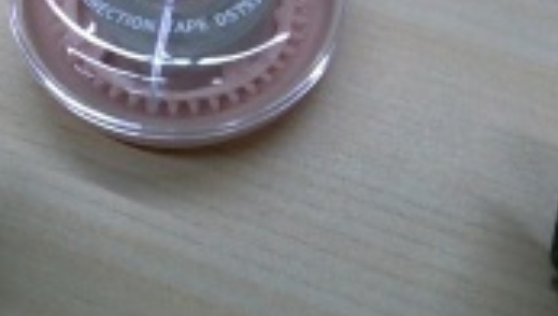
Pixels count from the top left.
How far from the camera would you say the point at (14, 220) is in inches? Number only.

4.0

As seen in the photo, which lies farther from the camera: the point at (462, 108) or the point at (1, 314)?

point at (462, 108)

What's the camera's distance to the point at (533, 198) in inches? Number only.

4.4

